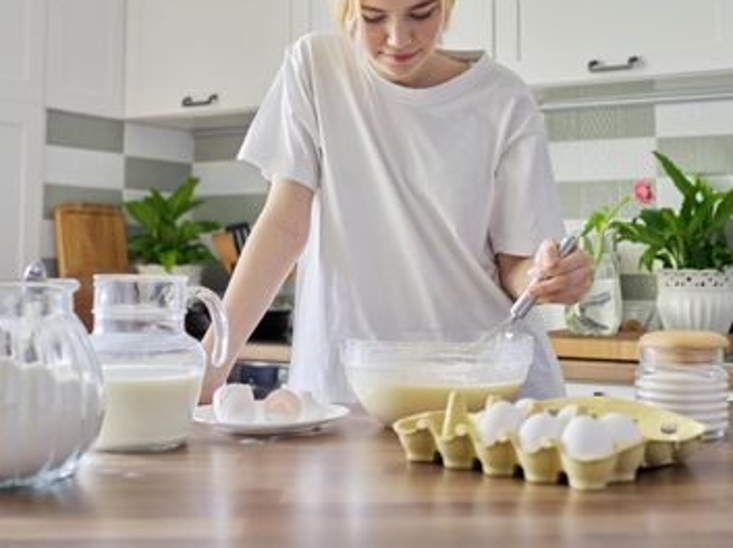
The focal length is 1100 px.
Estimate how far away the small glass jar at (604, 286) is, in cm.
271.9
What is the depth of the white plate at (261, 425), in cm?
111.8
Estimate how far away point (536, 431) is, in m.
0.879
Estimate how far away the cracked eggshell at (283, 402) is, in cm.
114.5
